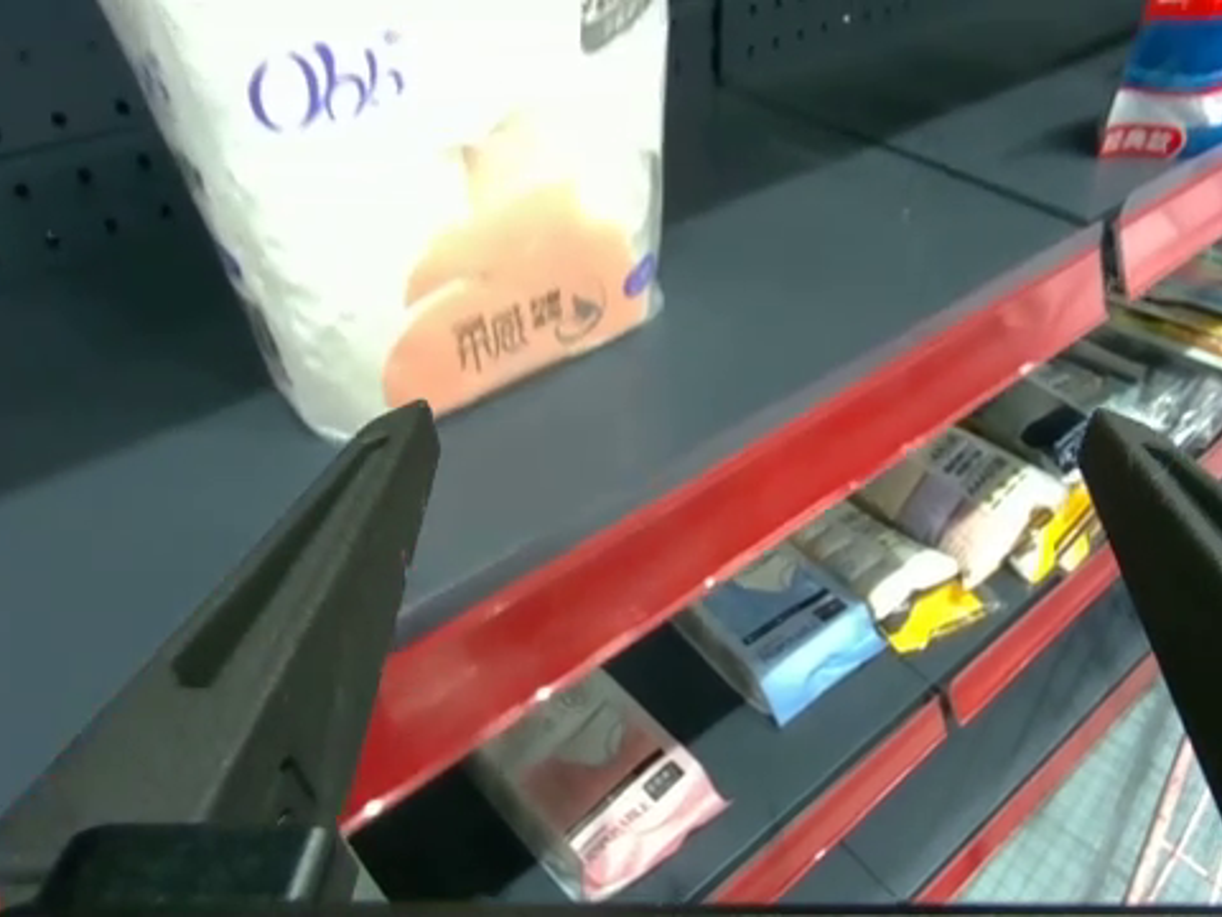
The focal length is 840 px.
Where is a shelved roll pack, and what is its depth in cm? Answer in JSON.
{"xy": [416, 138], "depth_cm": 25.1}
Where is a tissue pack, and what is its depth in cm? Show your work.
Position in the image: (780, 627)
Edges: (726, 676), (840, 585)
Span in pixels = √((840 − 726)² + (676 − 585)²) = 146 px
Real span ≈ 12.7 cm
Depth = focal length × real span / span in pixels = 840 × 12.7 / 146 = 73.1 cm
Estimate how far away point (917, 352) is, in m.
0.36
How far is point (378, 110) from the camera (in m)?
0.24
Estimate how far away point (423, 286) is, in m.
0.28
